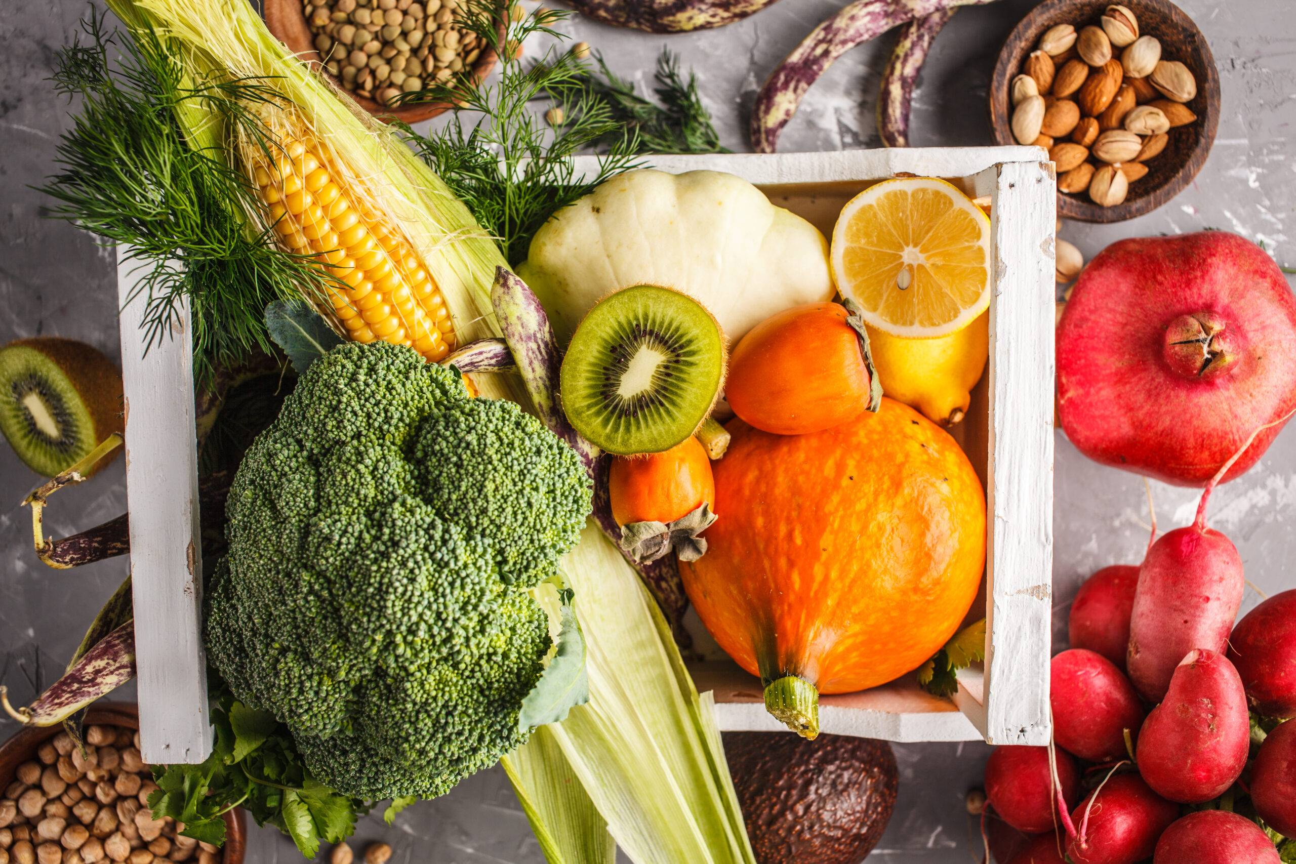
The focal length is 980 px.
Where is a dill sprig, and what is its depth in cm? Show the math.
Location: (171, 191)
Edges: (86, 19), (251, 351)
Apparent size = sqrt((251 - 86)^2 + (351 - 19)^2) = 371 px
Physical size: about 13.2 cm
Depth = focal length * physical size / apparent size = 980 * 13.2 / 371 = 34.9 cm
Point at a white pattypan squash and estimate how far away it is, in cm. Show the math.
Location: (678, 250)
Edges: (530, 248), (826, 253)
Apparent size = sqrt((826 - 530)^2 + (253 - 248)^2) = 296 px
Physical size: about 11.6 cm
Depth = focal length * physical size / apparent size = 980 * 11.6 / 296 = 38.4 cm
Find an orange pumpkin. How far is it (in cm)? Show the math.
Location: (839, 556)
Edges: (740, 665), (947, 434)
Apparent size = sqrt((947 - 740)^2 + (665 - 434)^2) = 310 px
Physical size: about 11.6 cm
Depth = focal length * physical size / apparent size = 980 * 11.6 / 310 = 36.7 cm
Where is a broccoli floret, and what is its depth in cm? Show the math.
Location: (393, 571)
Edges: (366, 797), (416, 354)
Apparent size = sqrt((416 - 366)^2 + (797 - 354)^2) = 446 px
Physical size: about 15.0 cm
Depth = focal length * physical size / apparent size = 980 * 15.0 / 446 = 33.0 cm
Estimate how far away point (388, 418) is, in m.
0.330
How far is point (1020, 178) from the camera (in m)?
0.341
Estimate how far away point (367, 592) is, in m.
0.315
